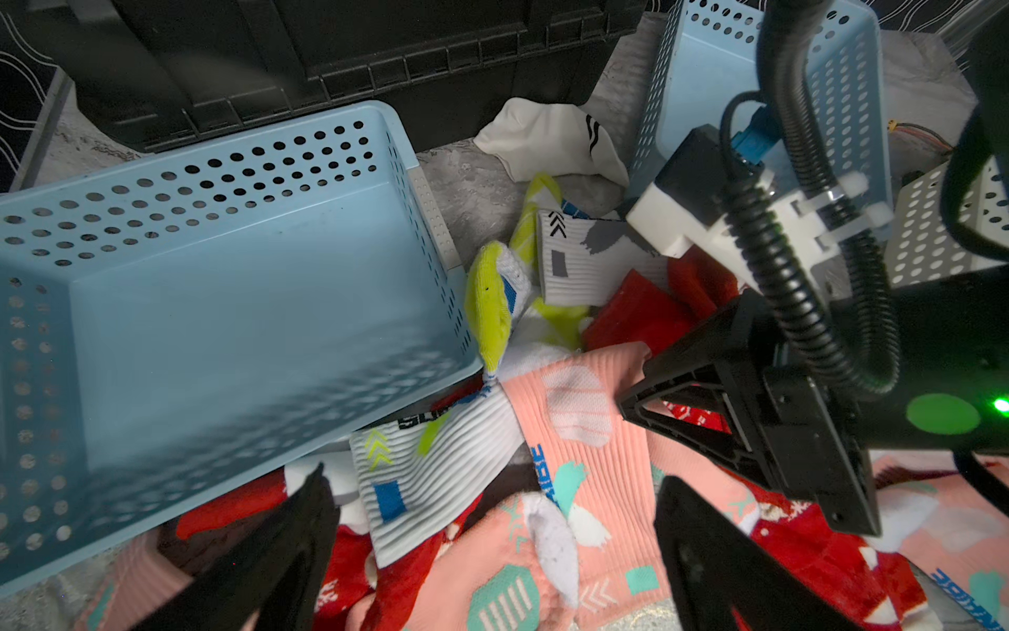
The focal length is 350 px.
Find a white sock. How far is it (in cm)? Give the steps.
Position in the image: (590, 251)
Edges: (602, 220), (602, 305)
Apparent size = 305 - 220 = 85 px
Actual size: about 7.3 cm
Depth = focal length * actual size / apparent size = 350 * 7.3 / 85 = 30.1 cm
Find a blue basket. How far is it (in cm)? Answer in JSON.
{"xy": [233, 312], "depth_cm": 29.2}
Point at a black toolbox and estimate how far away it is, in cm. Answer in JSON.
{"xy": [184, 71], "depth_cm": 20.3}
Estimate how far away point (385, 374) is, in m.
0.286
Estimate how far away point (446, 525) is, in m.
0.208
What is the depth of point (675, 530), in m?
0.087
